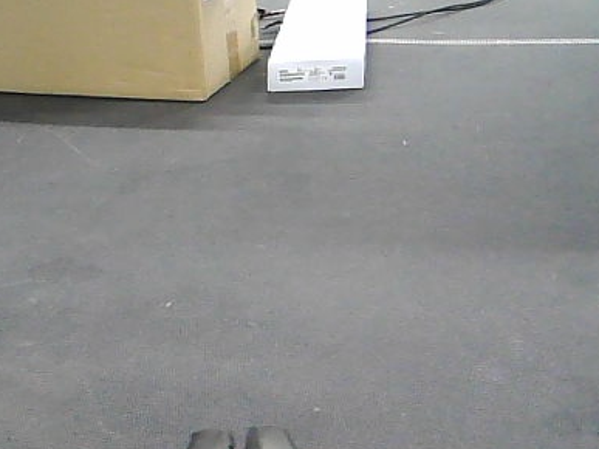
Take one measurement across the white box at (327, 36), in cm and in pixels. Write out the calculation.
Physical span ≈ 13.8 cm
Opposite edges: (277, 36), (366, 36)
Apparent span = 366 - 277 = 89 px
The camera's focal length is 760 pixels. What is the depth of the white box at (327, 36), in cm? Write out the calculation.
Distance = focal length · physical span / apparent span = 760 · 13.8 / 89 = 117.8 cm
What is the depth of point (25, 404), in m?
0.491
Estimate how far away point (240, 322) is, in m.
0.600
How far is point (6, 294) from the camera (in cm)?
61.8
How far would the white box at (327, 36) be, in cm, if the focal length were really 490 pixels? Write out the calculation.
Distance = focal length · physical span / apparent span = 490 · 13.8 / 89 = 76.0 cm
